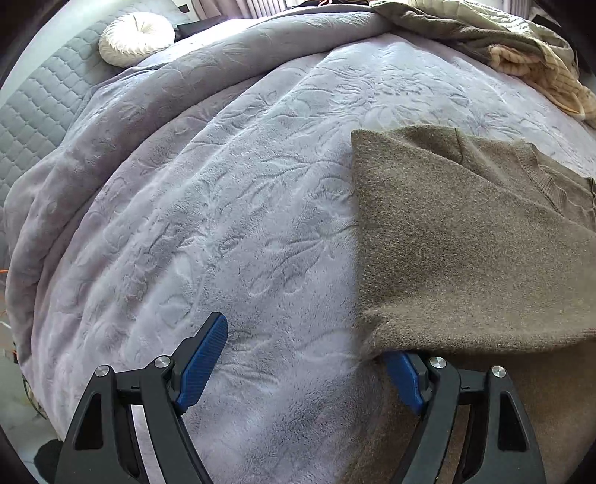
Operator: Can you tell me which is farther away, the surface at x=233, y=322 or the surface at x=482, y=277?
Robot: The surface at x=233, y=322
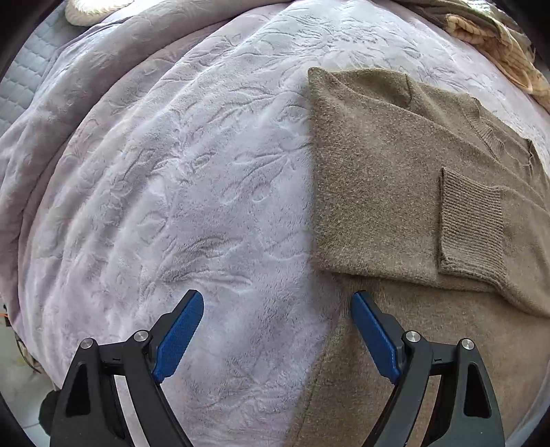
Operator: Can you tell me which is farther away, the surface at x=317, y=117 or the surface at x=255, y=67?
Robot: The surface at x=255, y=67
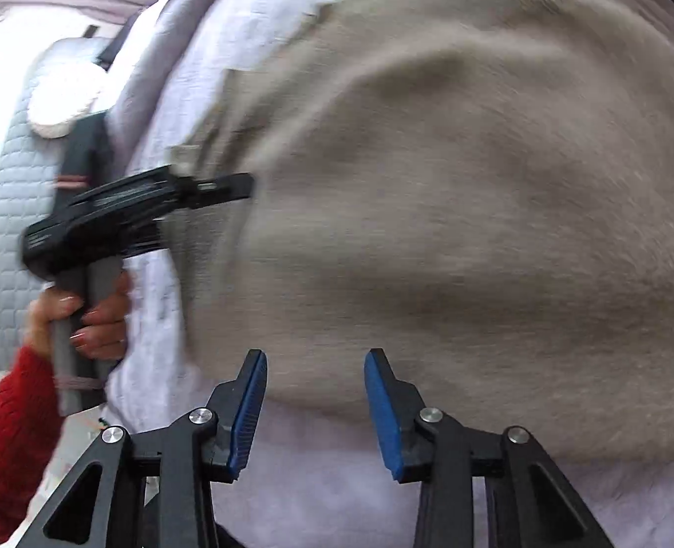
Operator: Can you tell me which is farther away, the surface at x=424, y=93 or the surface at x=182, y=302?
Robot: The surface at x=182, y=302
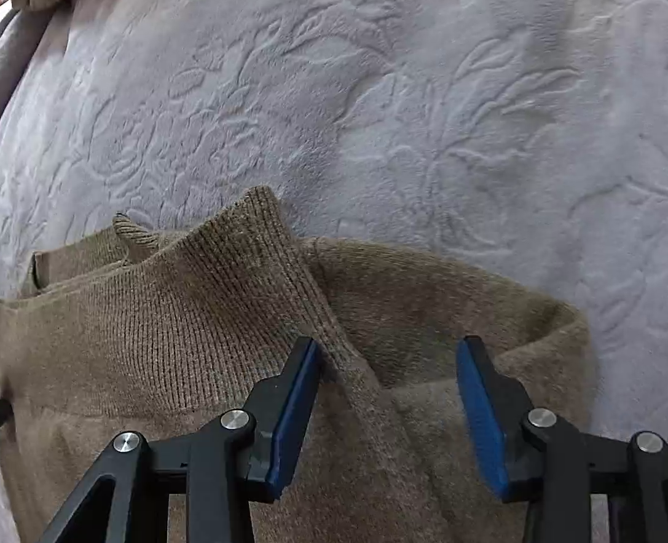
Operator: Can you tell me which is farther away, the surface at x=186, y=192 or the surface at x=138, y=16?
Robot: The surface at x=138, y=16
